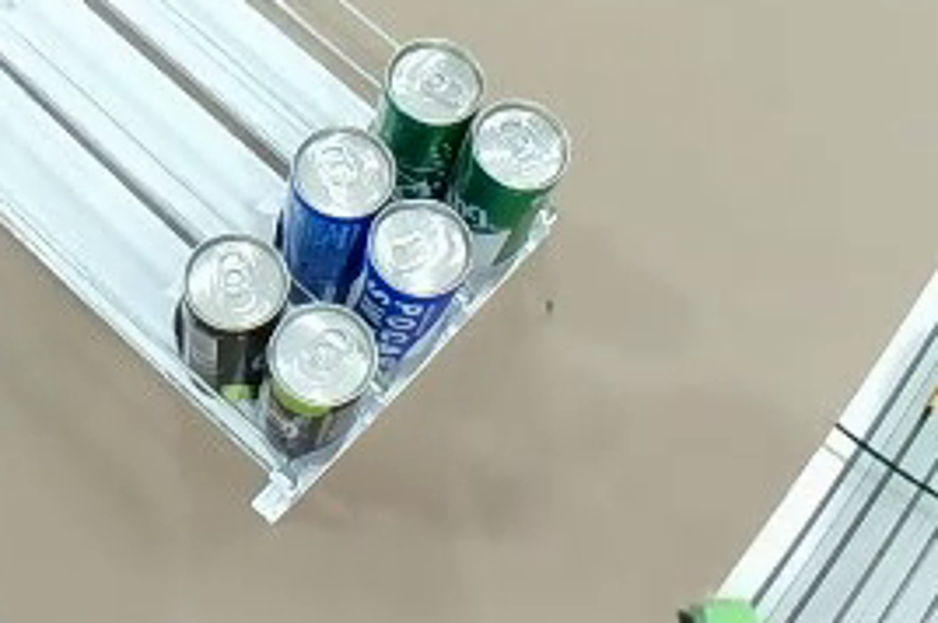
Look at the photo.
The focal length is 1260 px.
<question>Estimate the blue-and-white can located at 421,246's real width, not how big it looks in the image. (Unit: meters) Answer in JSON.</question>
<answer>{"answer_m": 0.044}</answer>
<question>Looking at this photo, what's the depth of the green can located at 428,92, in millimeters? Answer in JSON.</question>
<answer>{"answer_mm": 639}</answer>
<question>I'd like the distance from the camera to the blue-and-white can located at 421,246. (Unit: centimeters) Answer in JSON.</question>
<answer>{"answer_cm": 60.2}</answer>
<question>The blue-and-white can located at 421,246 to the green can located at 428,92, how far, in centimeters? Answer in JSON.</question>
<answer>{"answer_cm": 8.7}</answer>
